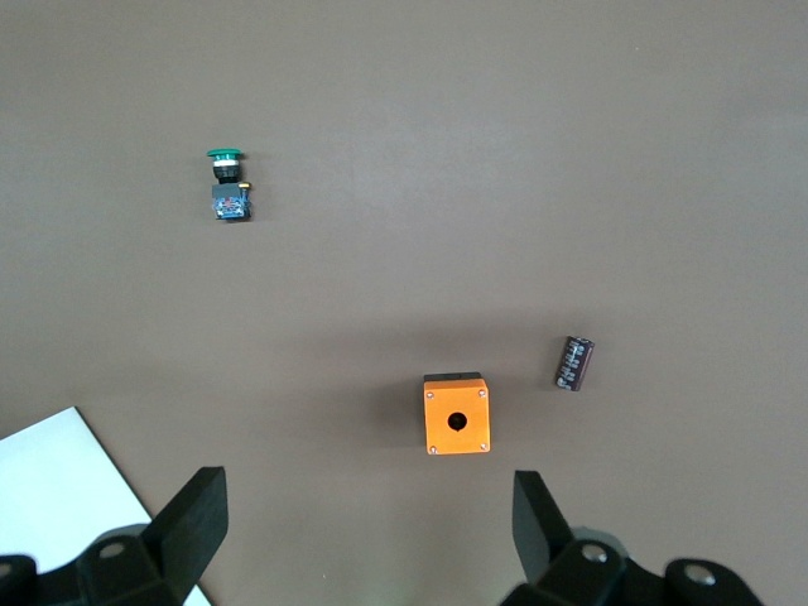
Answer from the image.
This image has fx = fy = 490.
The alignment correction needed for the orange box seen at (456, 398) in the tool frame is 7.0 cm right and 9.1 cm down.
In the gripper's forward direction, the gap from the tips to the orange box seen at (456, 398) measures 38.3 cm.
